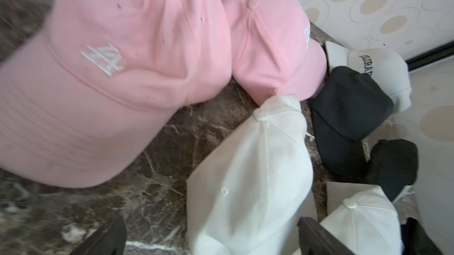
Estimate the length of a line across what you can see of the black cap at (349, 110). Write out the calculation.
True size: about 18.5 cm
Edge pixels: (327, 166), (365, 74)
Size in the image = sqrt((365 - 327)^2 + (166 - 74)^2) = 100 px
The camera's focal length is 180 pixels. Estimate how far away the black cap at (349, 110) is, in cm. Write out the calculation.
Depth = focal length * true size / size in the image = 180 * 18.5 / 100 = 33.3 cm
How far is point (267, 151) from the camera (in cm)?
15.7
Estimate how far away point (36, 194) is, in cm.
15.1
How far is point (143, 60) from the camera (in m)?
0.175
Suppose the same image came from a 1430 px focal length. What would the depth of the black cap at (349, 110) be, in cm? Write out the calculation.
Depth = focal length * true size / size in the image = 1430 * 18.5 / 100 = 264.6 cm
